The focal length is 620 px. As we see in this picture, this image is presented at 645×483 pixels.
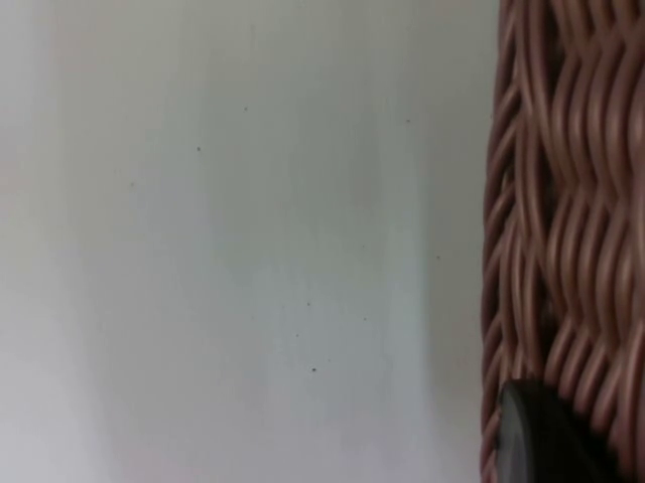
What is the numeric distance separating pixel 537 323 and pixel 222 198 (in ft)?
0.37

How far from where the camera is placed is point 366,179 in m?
0.23

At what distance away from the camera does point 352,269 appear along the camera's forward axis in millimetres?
235

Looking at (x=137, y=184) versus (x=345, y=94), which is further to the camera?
(x=345, y=94)

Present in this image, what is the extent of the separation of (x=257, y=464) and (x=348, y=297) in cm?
7.0

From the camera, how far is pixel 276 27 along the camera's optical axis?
21.3cm

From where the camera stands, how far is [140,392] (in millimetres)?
210

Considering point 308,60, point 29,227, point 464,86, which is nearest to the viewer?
point 29,227

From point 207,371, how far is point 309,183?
7.6cm

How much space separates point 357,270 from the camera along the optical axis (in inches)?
9.29

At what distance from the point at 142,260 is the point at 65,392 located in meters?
0.05

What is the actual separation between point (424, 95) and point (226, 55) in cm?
7.8

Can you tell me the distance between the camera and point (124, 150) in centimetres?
19.8

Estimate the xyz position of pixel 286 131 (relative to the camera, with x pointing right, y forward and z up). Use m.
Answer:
(-0.014, 0.219, 0.043)

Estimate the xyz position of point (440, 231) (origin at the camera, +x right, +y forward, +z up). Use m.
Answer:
(0.046, 0.249, 0.008)

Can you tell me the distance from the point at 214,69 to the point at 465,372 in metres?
0.16

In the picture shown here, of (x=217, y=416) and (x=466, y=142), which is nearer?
(x=217, y=416)

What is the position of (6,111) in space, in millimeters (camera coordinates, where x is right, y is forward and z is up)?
(-95, 184, 42)

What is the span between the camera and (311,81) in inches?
8.66

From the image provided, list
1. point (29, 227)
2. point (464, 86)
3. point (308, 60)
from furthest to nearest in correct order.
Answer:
point (464, 86) → point (308, 60) → point (29, 227)

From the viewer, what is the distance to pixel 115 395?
20.7cm

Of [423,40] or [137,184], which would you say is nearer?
[137,184]

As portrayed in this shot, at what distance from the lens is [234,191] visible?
0.21m
